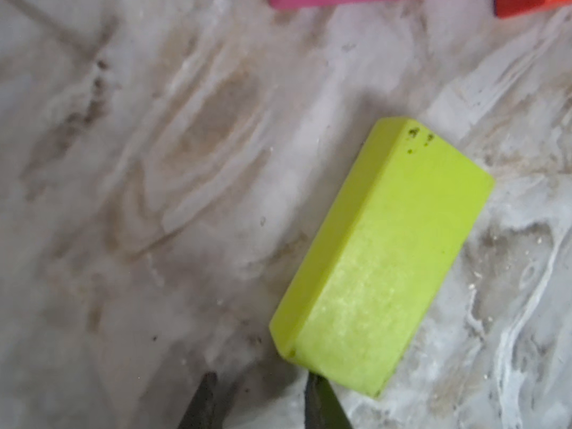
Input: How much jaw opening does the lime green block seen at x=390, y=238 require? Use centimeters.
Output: 3.2 centimeters
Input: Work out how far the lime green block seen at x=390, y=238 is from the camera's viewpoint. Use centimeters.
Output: 8.4 centimeters
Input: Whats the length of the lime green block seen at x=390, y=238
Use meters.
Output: 0.059 meters
